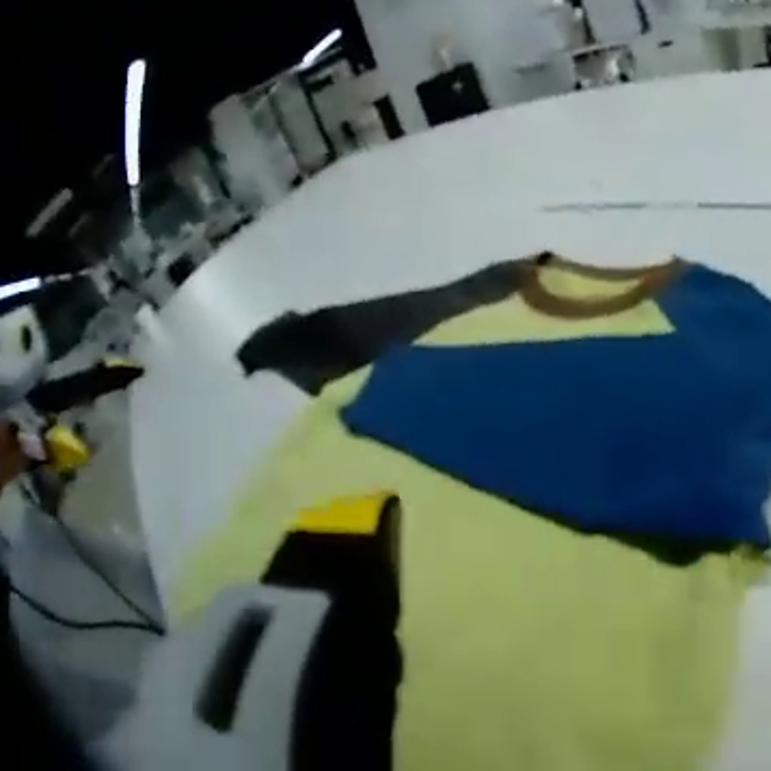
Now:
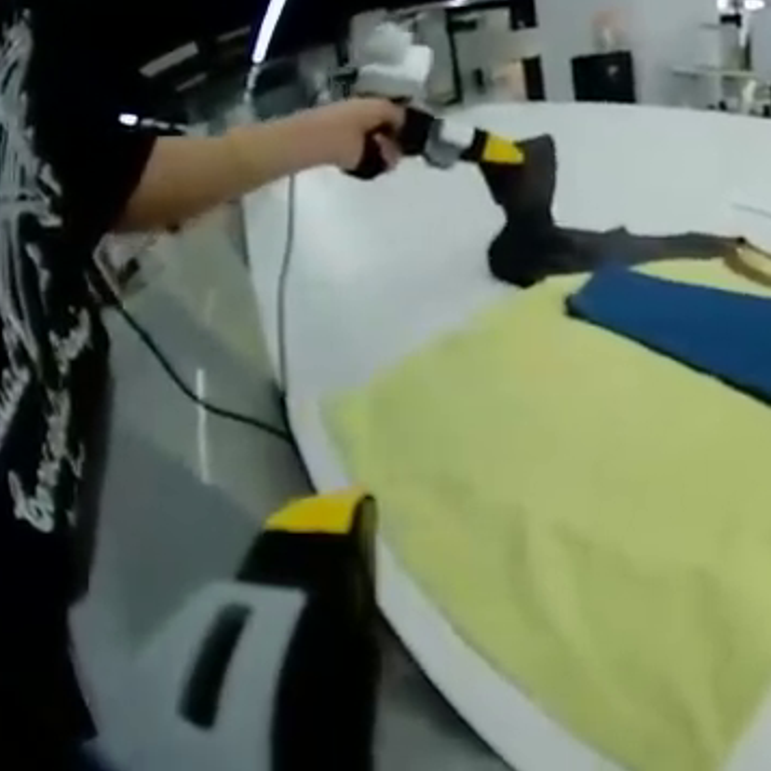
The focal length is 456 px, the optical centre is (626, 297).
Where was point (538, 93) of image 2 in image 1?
[397, 130]
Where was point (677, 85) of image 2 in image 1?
[525, 81]
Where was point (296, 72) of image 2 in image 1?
[174, 183]
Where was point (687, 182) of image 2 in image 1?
[499, 197]
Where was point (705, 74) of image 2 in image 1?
[551, 61]
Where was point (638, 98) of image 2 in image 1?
[492, 105]
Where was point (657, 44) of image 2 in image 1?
[495, 47]
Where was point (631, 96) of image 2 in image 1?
[485, 105]
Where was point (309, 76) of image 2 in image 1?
[188, 183]
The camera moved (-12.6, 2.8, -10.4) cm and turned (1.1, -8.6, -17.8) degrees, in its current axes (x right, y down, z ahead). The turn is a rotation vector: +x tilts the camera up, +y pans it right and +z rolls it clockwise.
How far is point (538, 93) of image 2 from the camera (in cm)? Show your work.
In image 1: (397, 130)
Lens distortion: too large to triangulate
Depth ≈ 317.4 cm
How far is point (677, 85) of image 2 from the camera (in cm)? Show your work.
In image 1: (525, 81)
Lens distortion: too large to triangulate
Depth ≈ 278.4 cm
